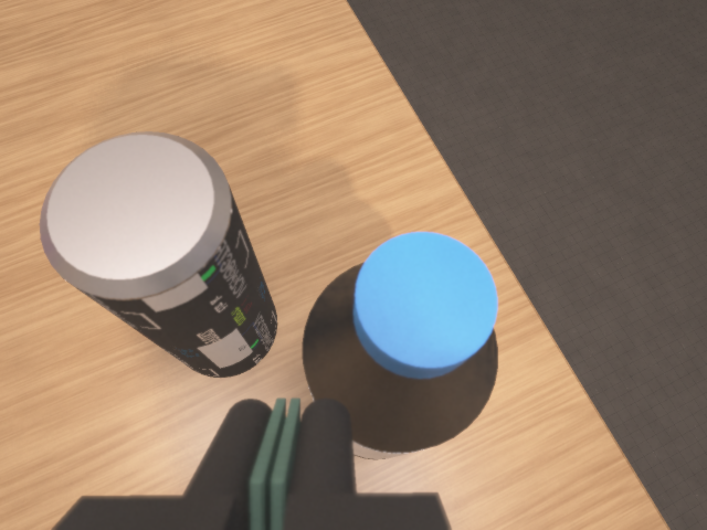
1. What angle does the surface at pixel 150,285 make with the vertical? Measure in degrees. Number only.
45
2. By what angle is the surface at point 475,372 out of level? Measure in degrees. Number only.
63
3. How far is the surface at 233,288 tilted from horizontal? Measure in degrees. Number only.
90
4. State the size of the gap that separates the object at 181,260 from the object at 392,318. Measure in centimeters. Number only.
2.8
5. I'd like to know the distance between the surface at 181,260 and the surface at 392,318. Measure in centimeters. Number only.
6.3
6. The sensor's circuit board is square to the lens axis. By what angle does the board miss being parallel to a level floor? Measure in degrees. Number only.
22
